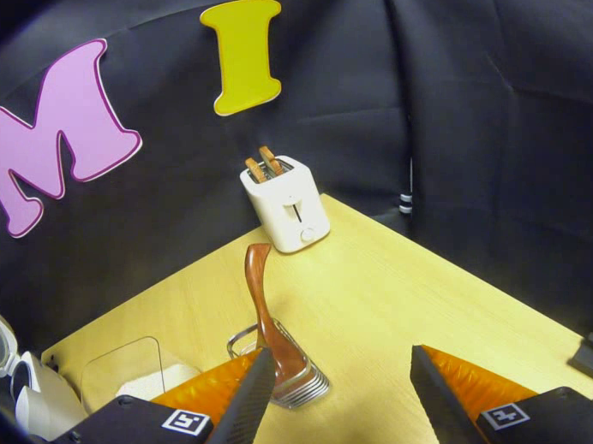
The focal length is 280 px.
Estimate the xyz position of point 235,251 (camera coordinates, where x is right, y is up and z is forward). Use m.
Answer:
(-0.149, -0.080, 0.653)

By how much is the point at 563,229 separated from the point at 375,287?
0.426 m

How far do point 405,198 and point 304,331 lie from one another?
1.795 ft

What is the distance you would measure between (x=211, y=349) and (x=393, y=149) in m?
0.666

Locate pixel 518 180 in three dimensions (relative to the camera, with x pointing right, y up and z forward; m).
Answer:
(0.441, 0.107, 0.423)

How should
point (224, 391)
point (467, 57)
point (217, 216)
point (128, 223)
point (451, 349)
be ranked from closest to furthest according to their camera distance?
point (224, 391), point (451, 349), point (467, 57), point (128, 223), point (217, 216)

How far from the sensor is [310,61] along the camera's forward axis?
1.765 feet

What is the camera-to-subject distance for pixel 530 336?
0.220 m

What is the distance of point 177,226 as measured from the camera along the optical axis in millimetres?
608

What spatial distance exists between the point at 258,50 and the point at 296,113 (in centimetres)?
20.2

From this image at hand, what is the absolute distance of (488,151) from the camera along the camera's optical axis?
17.92 inches

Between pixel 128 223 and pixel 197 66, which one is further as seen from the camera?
pixel 128 223

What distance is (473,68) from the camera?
38.4 cm

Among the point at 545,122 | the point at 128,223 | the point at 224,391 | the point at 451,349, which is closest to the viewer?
the point at 224,391

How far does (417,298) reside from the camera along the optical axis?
1.176 feet

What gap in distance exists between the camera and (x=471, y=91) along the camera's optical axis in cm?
41.6

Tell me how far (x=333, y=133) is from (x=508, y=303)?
1.831 ft

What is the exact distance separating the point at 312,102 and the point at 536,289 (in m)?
0.753

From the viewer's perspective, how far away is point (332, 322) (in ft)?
1.239

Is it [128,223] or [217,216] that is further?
[217,216]

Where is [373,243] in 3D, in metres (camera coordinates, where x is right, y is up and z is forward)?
(0.145, -0.046, 0.507)

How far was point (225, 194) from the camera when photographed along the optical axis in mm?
636

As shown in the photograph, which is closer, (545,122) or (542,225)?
(545,122)
